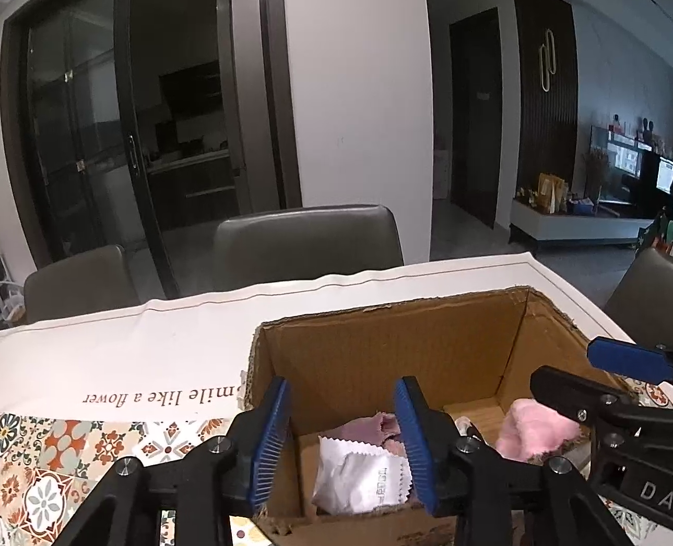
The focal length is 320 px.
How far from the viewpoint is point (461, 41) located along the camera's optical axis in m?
2.430

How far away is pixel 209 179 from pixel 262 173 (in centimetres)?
188.8

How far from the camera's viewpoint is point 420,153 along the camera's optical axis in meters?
1.301

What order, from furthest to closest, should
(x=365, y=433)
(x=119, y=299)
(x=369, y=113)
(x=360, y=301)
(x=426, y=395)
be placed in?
(x=369, y=113), (x=119, y=299), (x=360, y=301), (x=426, y=395), (x=365, y=433)

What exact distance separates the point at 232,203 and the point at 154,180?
0.916 m

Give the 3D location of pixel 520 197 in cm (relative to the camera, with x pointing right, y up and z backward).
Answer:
(142.7, 62.4, -217.8)

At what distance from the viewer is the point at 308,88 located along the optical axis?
1.120 metres

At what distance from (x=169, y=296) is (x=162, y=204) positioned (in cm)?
189.2

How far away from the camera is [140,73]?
244.7 centimetres

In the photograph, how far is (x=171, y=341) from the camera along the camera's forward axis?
1.477 feet

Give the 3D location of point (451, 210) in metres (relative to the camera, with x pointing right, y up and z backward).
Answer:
(1.193, 0.664, -3.161)

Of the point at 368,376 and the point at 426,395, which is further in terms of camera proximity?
the point at 426,395

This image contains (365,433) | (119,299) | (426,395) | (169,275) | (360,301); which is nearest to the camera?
(365,433)

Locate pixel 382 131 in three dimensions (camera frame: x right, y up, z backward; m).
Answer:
(0.189, 0.594, -1.241)

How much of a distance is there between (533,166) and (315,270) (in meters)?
2.368

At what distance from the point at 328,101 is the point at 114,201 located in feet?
3.680

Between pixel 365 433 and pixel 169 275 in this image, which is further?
pixel 169 275

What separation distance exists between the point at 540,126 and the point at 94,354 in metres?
2.848

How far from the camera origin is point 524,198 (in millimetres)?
2128

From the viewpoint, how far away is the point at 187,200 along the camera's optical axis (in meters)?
2.995

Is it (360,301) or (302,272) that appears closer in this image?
(360,301)

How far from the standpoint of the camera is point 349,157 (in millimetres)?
1276

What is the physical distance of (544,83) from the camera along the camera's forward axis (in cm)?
174.7
